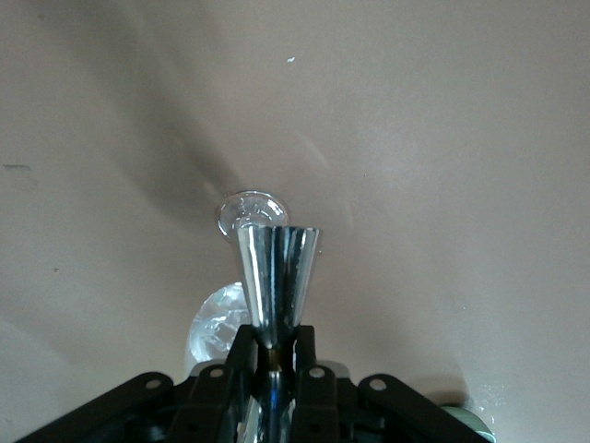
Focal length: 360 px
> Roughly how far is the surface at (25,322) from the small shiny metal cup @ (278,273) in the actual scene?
43.1 cm
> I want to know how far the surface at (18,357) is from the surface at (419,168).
53.1 cm
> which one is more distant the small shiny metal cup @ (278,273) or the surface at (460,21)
the surface at (460,21)
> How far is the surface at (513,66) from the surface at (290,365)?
28.3 cm
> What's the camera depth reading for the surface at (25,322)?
41.3 cm
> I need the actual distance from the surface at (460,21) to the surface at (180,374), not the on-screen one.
51.5 cm
